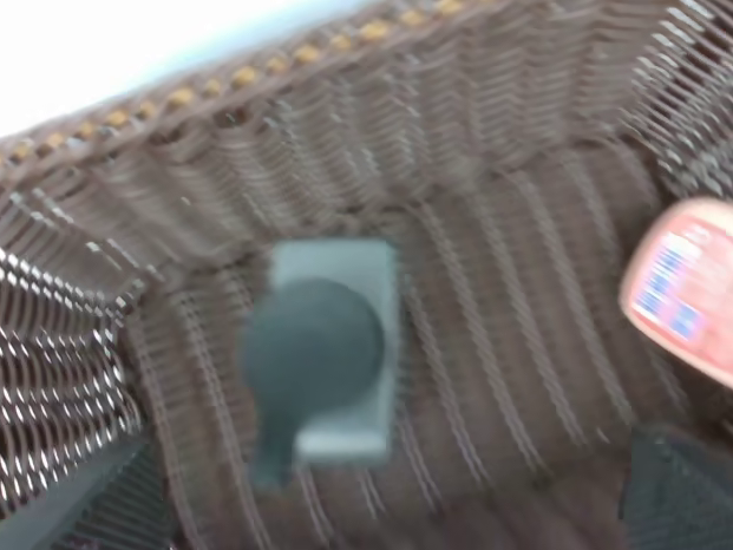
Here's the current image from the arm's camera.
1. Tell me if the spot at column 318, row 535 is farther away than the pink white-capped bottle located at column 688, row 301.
Yes.
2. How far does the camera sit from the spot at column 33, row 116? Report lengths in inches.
About 12.1 inches.
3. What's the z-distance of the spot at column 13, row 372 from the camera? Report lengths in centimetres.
Estimated at 24.6 centimetres.
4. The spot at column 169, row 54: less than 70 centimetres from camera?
Yes.
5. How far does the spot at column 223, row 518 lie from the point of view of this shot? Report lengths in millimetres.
The camera is 294 millimetres from the spot at column 223, row 518.
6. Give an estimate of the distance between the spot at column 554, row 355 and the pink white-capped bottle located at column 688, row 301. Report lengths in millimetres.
About 60 millimetres.
